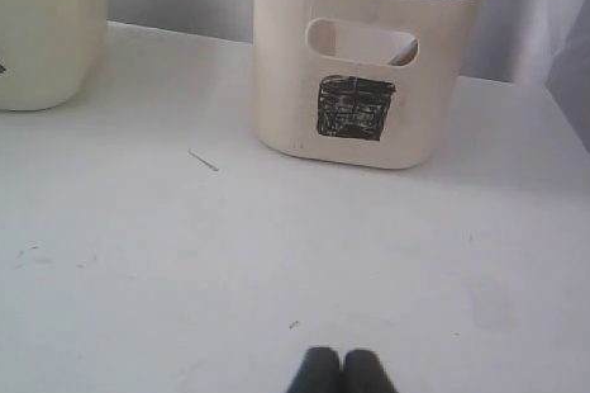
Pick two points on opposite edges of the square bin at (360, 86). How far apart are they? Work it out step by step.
True size ≈ 15.0 cm
Edges: (254, 37), (453, 87)
Size in the image = √((453 - 254)² + (87 - 37)²) = 205 px
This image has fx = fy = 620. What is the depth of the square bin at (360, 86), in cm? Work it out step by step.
Depth = focal length · true size / size in the image = 620 · 15.0 / 205 = 45.4 cm
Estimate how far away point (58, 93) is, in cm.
52.7
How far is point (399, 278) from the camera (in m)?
0.417
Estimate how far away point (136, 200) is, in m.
0.444
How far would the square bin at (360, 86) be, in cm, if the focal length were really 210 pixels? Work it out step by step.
Depth = focal length · true size / size in the image = 210 · 15.0 / 205 = 15.4 cm
